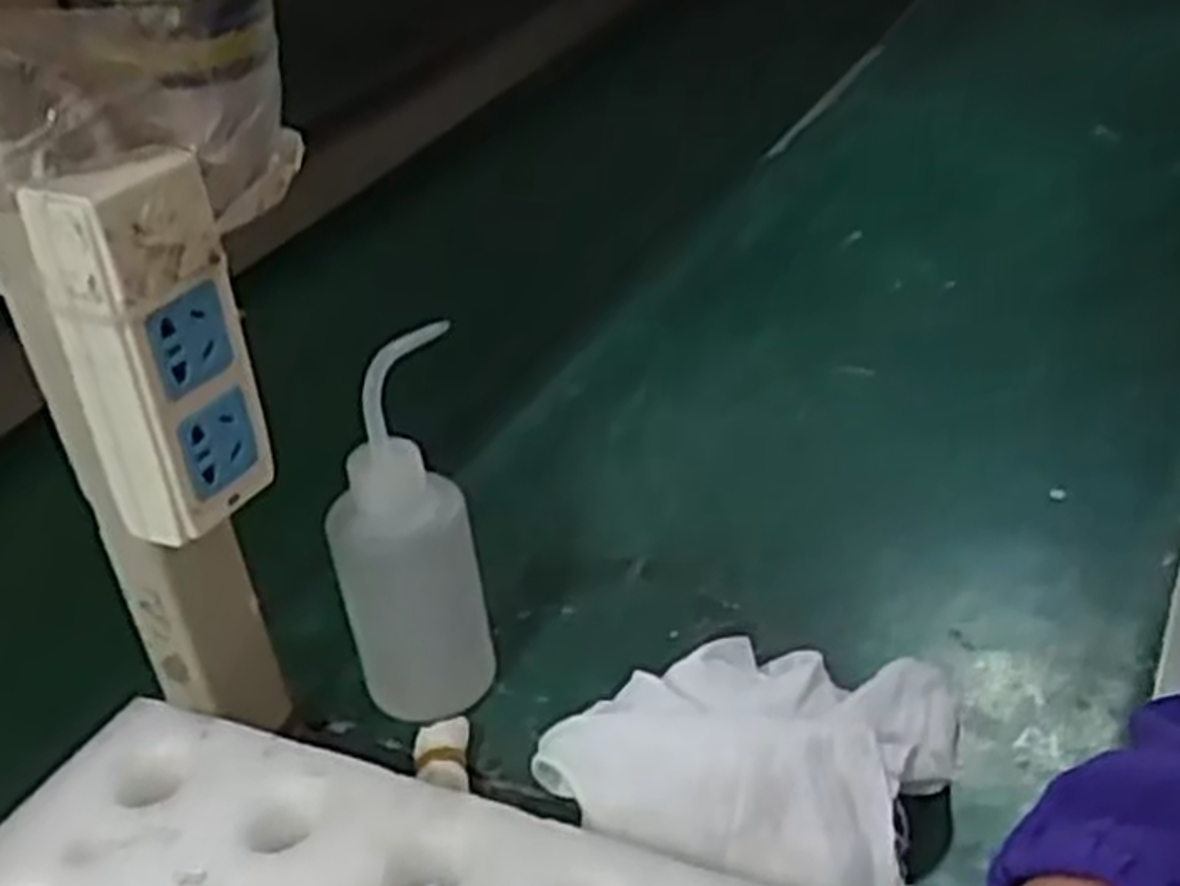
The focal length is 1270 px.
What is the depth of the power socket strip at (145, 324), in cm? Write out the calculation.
Endpoints: (95, 170), (208, 533)
Actual size ≈ 13.2 cm
Size in pixels = √((208 − 95)² + (533 − 170)²) = 380 px
Distance = focal length × actual size ÷ size in pixels = 1270 × 13.2 ÷ 380 = 44.1 cm
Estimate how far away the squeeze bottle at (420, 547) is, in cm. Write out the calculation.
Endpoints: (376, 352), (428, 724)
Actual size ≈ 16.8 cm
Size in pixels = √((428 − 376)² + (724 − 352)²) = 376 px
Distance = focal length × actual size ÷ size in pixels = 1270 × 16.8 ÷ 376 = 56.7 cm
